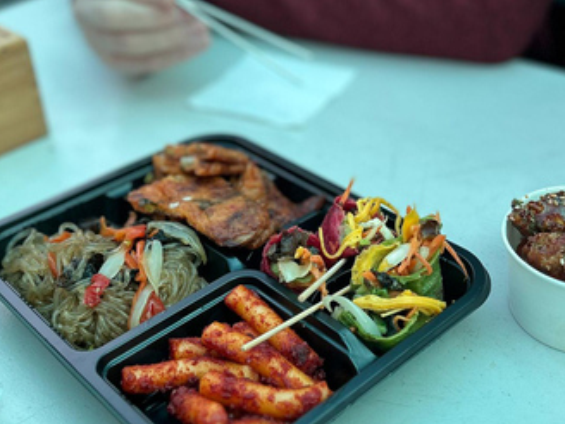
**What is the true 3D distance from the paper napkin @ (274,90) to the glass noodle dish @ (104,276)?**
27.1 centimeters

**Of the two, the glass noodle dish and the paper napkin @ (274,90), which is closest to the camera?**
the glass noodle dish

